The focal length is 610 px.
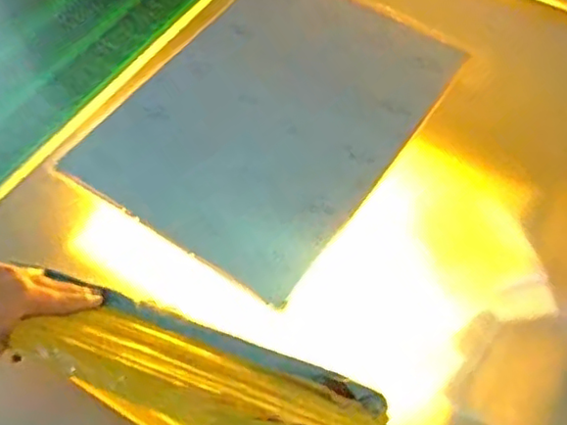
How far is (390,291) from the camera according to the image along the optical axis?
0.860m

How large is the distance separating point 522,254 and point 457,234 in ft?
0.310

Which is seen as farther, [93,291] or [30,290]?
[93,291]

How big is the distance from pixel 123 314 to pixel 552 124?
740 millimetres

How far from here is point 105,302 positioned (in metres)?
0.616

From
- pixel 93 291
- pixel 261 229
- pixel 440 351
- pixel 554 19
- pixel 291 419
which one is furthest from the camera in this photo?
pixel 554 19

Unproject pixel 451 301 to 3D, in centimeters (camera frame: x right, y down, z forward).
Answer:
(24.1, 12.7, 85.7)

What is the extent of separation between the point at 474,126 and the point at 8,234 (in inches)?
29.28

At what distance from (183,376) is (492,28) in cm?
76.8

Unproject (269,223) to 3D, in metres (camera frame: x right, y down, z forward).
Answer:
(-0.017, 0.014, 0.766)

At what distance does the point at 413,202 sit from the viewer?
85.5 centimetres

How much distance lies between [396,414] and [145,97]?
540 millimetres

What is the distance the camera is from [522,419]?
2.584 ft

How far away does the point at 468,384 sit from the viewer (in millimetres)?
822

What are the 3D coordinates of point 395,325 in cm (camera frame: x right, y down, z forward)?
(15.9, 16.1, 85.6)

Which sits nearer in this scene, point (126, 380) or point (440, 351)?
point (126, 380)

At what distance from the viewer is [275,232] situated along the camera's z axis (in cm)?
76.1

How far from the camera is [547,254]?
37.53 inches

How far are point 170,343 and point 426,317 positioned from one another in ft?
1.359

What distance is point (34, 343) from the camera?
52.8 cm

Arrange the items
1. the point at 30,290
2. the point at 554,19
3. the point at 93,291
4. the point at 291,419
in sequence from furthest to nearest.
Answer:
the point at 554,19 → the point at 93,291 → the point at 30,290 → the point at 291,419

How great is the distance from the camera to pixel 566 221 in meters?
0.948
